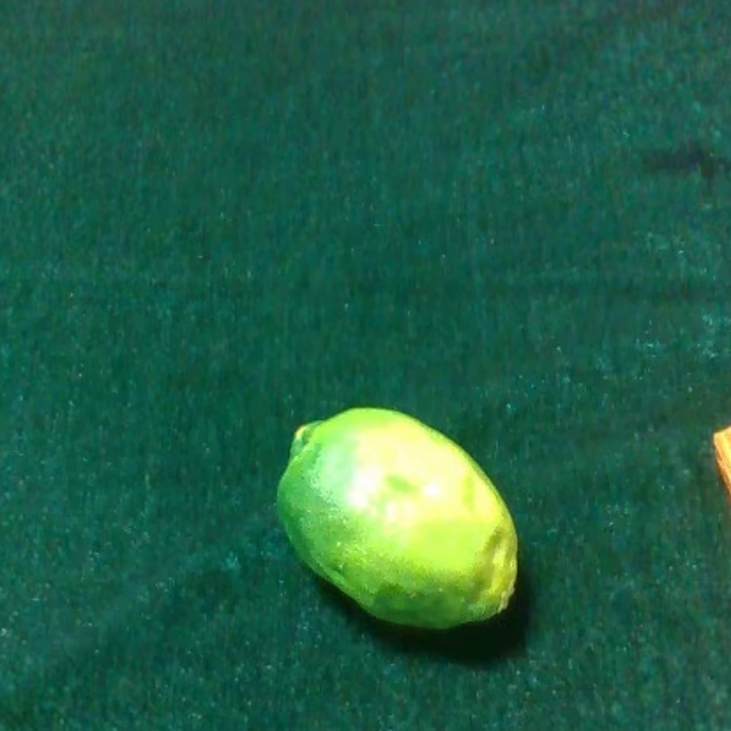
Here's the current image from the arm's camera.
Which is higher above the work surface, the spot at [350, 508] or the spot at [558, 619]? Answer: The spot at [350, 508].
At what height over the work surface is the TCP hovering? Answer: 9.3 in.
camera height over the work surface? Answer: 14.1 in.
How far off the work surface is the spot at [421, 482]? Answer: 2.3 in.
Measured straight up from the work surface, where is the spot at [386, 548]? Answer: 2.1 in.
